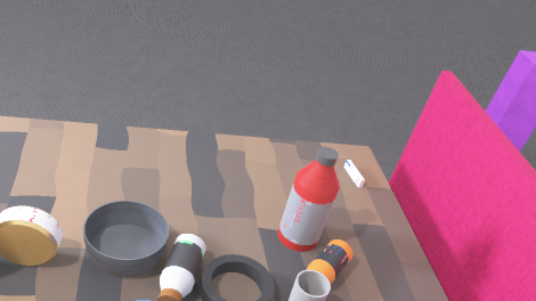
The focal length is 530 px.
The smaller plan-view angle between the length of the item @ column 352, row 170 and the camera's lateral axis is 70°.
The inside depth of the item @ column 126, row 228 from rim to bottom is 41 millimetres.
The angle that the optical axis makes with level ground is 34°.
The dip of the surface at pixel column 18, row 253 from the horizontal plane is 90°.
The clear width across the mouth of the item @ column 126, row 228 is 113 millimetres.
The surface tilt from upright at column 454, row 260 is 0°.
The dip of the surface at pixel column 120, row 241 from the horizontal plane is 0°.
